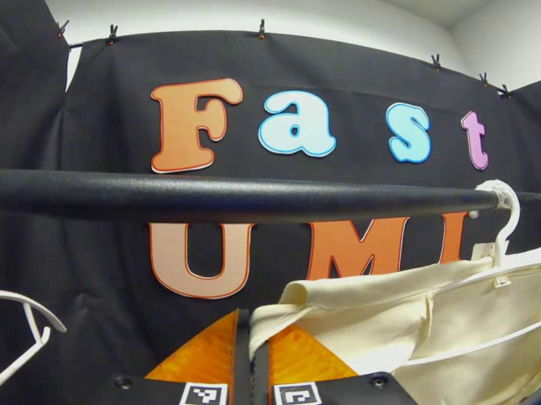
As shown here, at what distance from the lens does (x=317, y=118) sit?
0.815m

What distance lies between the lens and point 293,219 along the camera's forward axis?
10.4 cm

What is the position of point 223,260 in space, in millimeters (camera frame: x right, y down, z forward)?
(-133, 189, 740)

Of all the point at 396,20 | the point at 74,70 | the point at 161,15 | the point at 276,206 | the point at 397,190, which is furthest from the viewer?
the point at 396,20

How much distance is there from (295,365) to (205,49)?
1005 millimetres

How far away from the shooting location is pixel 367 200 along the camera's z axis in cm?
11.8

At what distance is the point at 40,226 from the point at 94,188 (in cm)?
72.3

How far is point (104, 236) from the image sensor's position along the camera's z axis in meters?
0.725

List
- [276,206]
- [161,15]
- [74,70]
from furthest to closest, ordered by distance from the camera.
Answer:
[161,15]
[74,70]
[276,206]

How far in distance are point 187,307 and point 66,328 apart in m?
0.407

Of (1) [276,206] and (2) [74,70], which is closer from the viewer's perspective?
(1) [276,206]

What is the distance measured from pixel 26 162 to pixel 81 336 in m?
0.614

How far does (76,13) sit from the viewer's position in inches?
25.77

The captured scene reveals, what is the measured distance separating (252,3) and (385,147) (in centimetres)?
87.9

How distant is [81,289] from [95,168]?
0.442 meters

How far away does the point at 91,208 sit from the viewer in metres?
0.070

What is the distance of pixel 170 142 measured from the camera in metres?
0.726

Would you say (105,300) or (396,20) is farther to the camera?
(396,20)

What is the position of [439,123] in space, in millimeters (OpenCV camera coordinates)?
(689, -343, 879)

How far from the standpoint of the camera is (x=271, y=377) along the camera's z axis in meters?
0.075

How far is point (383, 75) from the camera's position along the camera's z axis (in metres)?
0.876

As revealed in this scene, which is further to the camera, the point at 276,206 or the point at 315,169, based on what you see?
the point at 315,169

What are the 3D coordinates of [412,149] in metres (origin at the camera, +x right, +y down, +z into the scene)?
(0.509, -0.204, 0.846)
